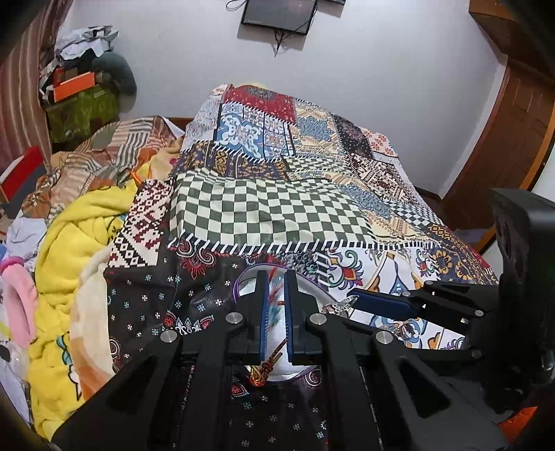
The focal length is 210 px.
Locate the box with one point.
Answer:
[239,288]

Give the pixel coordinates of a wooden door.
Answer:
(513,132)

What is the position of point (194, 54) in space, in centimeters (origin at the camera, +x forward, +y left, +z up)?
(95.8, 53.1, 106.9)

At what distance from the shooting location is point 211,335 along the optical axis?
0.069 metres

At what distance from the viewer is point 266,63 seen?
106.6 centimetres

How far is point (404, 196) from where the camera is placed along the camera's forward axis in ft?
1.854

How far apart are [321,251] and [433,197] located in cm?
239.8

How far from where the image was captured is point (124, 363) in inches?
4.50

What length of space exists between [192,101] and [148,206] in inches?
52.21

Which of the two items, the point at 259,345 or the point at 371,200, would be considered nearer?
the point at 259,345

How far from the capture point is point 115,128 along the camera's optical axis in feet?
2.204

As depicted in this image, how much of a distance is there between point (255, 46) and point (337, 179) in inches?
46.42

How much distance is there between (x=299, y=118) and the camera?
64.0 cm

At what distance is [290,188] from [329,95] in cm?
129.2

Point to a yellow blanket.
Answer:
(69, 243)

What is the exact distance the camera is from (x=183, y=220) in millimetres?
201

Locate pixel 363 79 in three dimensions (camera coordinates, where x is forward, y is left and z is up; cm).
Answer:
(113.8, -58.7, 99.1)

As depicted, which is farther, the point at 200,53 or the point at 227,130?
the point at 200,53

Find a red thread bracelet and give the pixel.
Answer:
[275,305]

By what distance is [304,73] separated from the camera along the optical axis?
1127mm

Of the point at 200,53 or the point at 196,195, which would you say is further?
the point at 200,53
